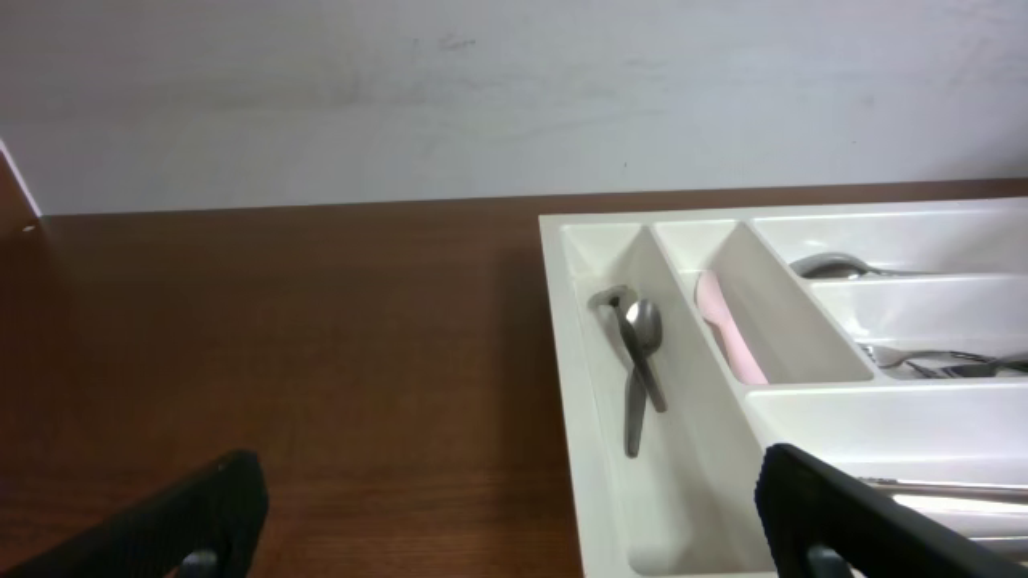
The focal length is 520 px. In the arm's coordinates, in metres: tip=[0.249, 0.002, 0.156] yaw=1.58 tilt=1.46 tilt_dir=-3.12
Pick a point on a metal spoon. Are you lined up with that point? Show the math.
Metal spoon: pixel (826, 265)
Spot straight below the gripper: below the picture
Offset right in the picture ≈ 0.262 m
Offset up in the picture ≈ 0.328 m
Picture right, in the arm's axes = (cos(yaw), sin(yaw)) = (cos(1.58), sin(1.58)) = (-0.009, 1.000)
Picture up, in the arm's axes = (-sin(yaw), cos(yaw)) = (-1.000, -0.009)
Move = offset right × picture right + offset up × picture up = 0.262 × (-0.009, 1.000) + 0.328 × (-1.000, -0.009) = (-0.330, 0.259) m
Target = tip + move = (0.249, 0.002) + (-0.330, 0.259) = (-0.081, 0.261) m
Length of the move = √((-0.330)² + 0.259²) = 0.420 m
Lined up (within 0.02 m)? 0.420 ≥ 0.02, so no
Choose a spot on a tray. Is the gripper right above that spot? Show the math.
Tray: pixel (893, 426)
Spot straight below the gripper: below the picture
Offset right in the picture ≈ 0.203 m
Offset up in the picture ≈ 0.137 m
Picture right, in the arm's axes = (cos(yaw), sin(yaw)) = (cos(1.58), sin(1.58)) = (-0.009, 1.000)
Picture up, in the arm's axes = (-sin(yaw), cos(yaw)) = (-1.000, -0.009)
Move = offset right × picture right + offset up × picture up = 0.203 × (-0.009, 1.000) + 0.137 × (-1.000, -0.009) = (-0.139, 0.202) m
Target = tip + move = (0.249, 0.002) + (-0.139, 0.202) = (0.110, 0.204) m
Length of the move = √((-0.139)² + 0.202²) = 0.245 m
Lined up (within 0.02 m)? 0.245 ≥ 0.02, so no
